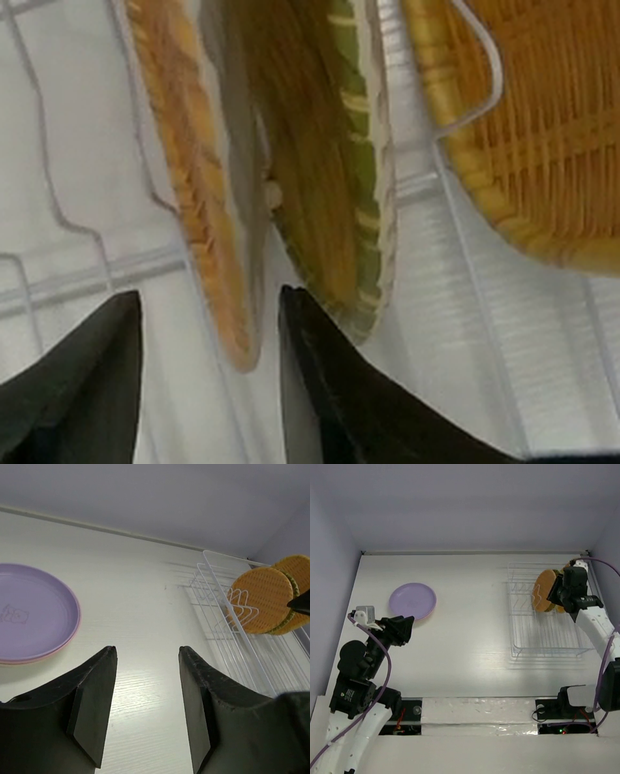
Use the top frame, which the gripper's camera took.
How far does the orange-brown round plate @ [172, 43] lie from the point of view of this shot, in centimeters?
about 13.0 cm
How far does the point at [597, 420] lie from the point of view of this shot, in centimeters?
about 29.8 cm
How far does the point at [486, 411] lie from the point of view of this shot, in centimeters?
about 30.1 cm
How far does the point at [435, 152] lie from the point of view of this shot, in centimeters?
about 28.5 cm
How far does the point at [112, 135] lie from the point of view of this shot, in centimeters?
about 31.0 cm
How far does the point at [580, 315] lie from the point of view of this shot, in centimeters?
about 29.7 cm
